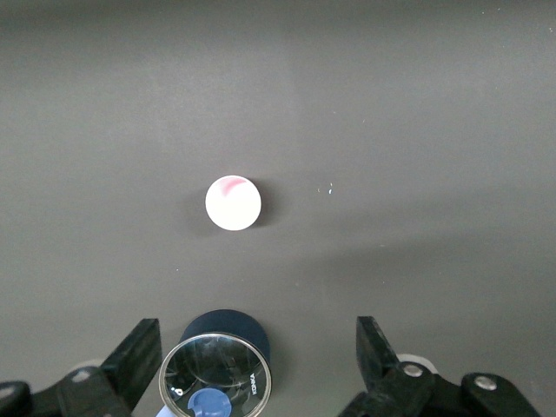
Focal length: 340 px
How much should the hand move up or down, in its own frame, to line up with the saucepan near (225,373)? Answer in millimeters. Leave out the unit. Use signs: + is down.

222

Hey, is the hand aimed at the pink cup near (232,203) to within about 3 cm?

No.

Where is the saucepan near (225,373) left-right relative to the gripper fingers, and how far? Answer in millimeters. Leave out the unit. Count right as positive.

-77

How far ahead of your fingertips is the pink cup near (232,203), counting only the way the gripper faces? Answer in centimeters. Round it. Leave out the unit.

31

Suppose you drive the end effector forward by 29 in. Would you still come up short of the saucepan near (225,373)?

No.

